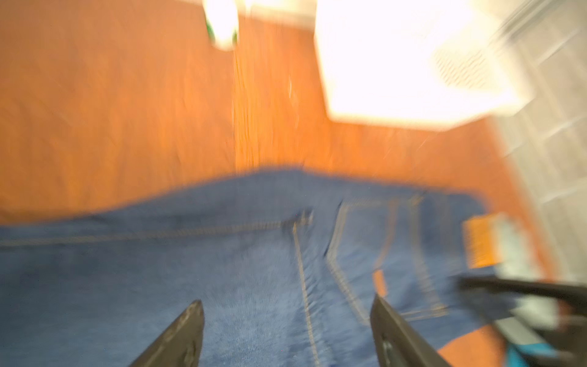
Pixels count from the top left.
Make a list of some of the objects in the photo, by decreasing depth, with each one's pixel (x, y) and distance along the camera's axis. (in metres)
1. white plastic box: [428, 64]; 0.504 m
2. white bottle: [222, 19]; 0.340 m
3. blue denim jeans: [281, 265]; 0.264 m

